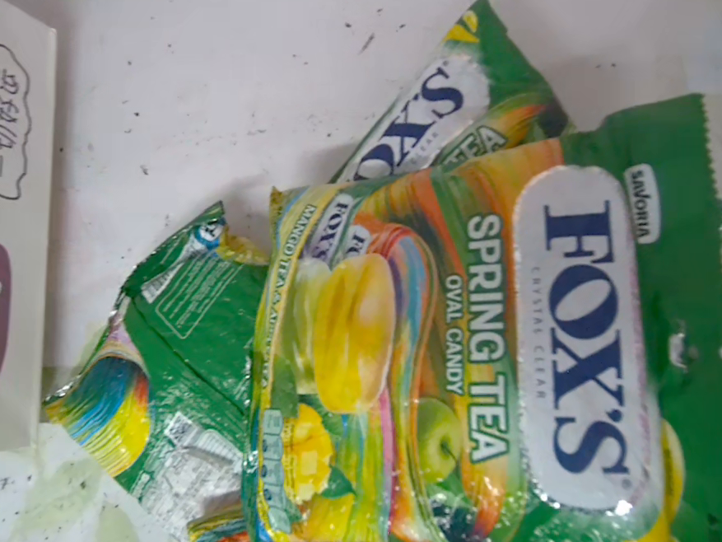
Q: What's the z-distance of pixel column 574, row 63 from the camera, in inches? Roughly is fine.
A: 9
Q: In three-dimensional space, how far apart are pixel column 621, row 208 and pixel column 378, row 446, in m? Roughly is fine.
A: 0.10
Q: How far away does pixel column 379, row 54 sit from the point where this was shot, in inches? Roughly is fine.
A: 10
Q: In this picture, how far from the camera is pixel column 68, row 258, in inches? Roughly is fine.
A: 12
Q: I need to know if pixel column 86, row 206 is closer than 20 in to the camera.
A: Yep
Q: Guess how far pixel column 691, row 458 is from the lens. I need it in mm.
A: 149
